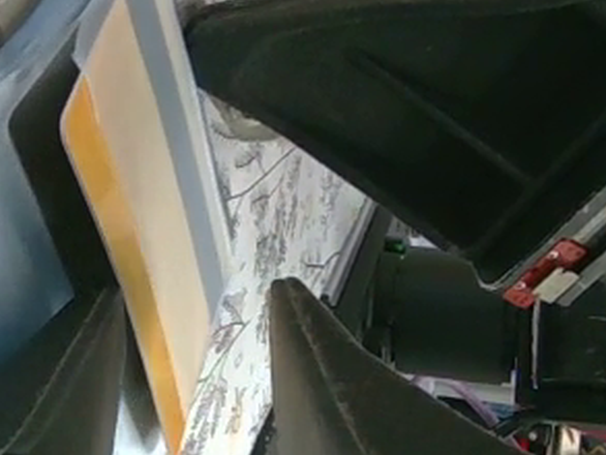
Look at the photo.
Query: Looking at this photo, what's the depth of the surface at x=180, y=216? Answer in a sentence.
Result: From the lens, the surface at x=180, y=216 is about 6.8 inches away.
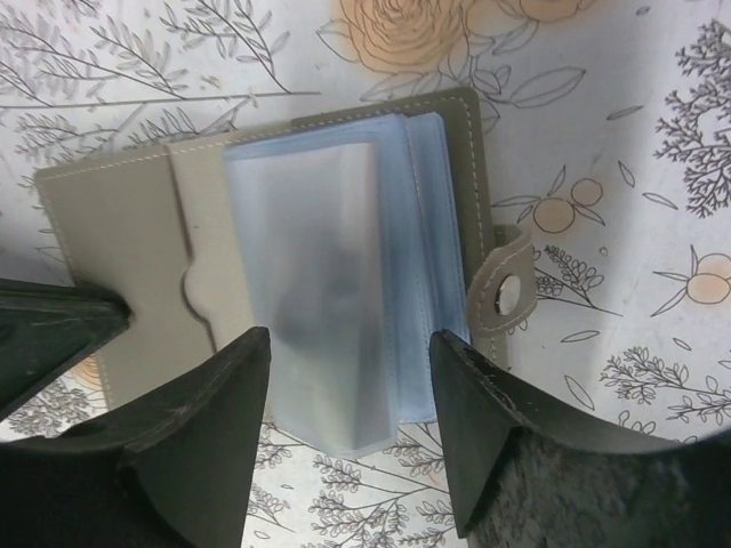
Query: Looking at this photo, what's the depth of the surface at x=403, y=198? Answer in a sentence.
Result: From the lens, the surface at x=403, y=198 is about 5.5 inches away.
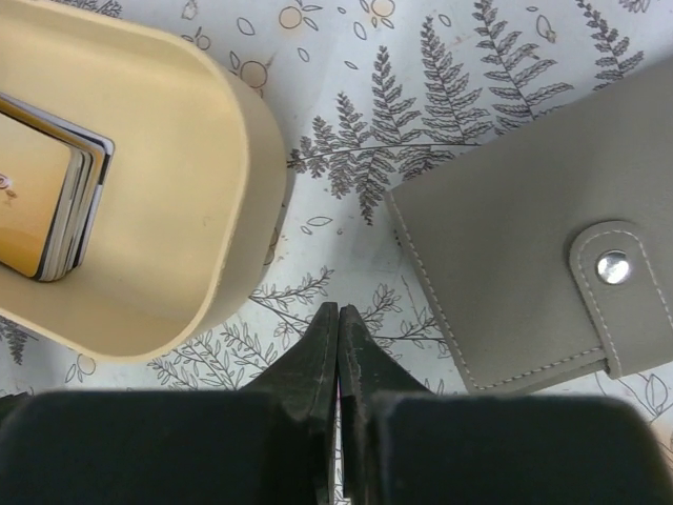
Query: Looking at this photo, what's the depth of the surface at x=666, y=279? Answer in a sentence.
Result: From the lens, the surface at x=666, y=279 is about 4.9 inches away.
